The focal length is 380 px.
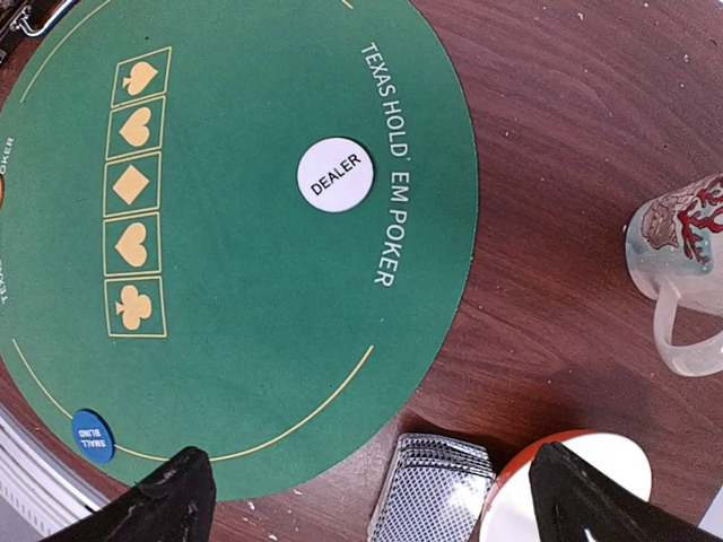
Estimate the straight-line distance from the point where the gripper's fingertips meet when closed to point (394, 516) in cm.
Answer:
15.3

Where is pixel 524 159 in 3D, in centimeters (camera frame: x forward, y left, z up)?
(22.9, -10.3, 7.2)

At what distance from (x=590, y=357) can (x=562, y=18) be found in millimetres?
254

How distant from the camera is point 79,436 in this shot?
0.24m

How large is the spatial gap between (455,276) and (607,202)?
122mm

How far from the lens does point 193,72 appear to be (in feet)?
0.78

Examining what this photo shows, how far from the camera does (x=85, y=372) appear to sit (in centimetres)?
24.7

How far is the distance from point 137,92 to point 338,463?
316 millimetres

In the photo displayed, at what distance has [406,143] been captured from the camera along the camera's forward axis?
0.758 feet

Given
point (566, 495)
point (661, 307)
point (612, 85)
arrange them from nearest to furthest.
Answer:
1. point (566, 495)
2. point (661, 307)
3. point (612, 85)

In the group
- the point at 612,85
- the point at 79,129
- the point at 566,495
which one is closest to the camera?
the point at 566,495

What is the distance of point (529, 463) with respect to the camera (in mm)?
178

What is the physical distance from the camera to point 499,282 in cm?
23.1

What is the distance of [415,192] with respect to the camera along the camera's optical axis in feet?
0.76

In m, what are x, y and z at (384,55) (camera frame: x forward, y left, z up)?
(0.231, -0.012, 0.144)

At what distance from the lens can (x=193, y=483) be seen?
0.08 metres

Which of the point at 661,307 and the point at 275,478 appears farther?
the point at 275,478

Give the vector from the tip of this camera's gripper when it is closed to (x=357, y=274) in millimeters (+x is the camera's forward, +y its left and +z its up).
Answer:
(142, 8, 51)

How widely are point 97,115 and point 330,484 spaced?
1.114 feet

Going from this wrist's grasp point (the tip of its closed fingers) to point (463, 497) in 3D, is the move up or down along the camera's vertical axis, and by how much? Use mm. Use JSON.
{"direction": "down", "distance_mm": 89}

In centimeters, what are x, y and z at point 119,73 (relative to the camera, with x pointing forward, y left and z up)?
(24.1, 20.5, 16.2)

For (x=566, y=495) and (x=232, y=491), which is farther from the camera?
(x=232, y=491)

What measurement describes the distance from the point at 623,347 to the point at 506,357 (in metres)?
0.09

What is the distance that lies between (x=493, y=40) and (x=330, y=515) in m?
0.36

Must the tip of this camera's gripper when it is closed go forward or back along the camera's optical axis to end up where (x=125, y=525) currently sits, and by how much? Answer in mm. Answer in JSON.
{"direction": "back", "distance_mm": 39}

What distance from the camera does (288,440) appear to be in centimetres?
23.8
